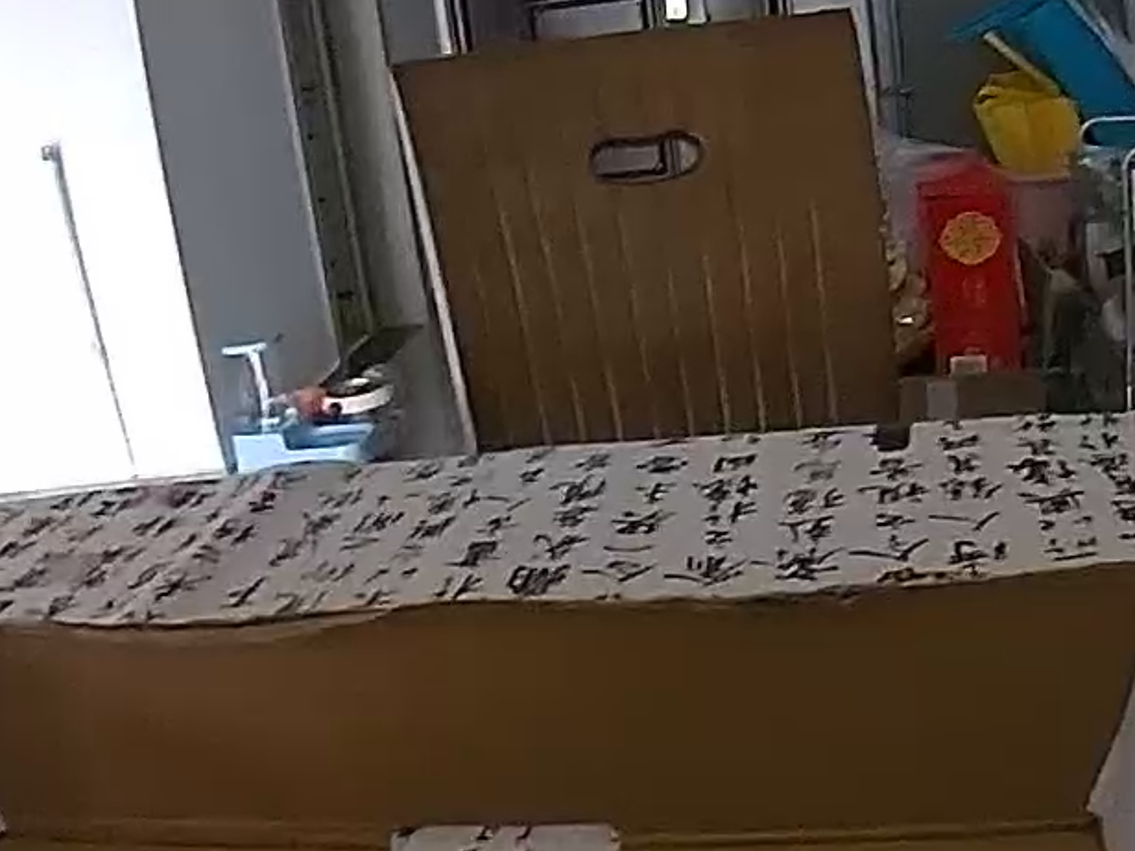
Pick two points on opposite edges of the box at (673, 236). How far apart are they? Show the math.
Physical size ≈ 37.6 cm
Endpoints: (432, 264), (881, 213)
Size in pixels = sqrt((881 - 432)^2 + (264 - 213)^2) = 452 px
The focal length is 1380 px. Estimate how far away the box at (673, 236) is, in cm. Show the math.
Depth = focal length * physical size / size in pixels = 1380 * 37.6 / 452 = 114.8 cm
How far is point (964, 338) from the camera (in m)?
1.72
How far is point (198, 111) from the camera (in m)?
2.74
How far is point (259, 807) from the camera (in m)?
0.35
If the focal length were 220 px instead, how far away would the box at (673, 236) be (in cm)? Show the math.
Depth = focal length * physical size / size in pixels = 220 * 37.6 / 452 = 18.3 cm
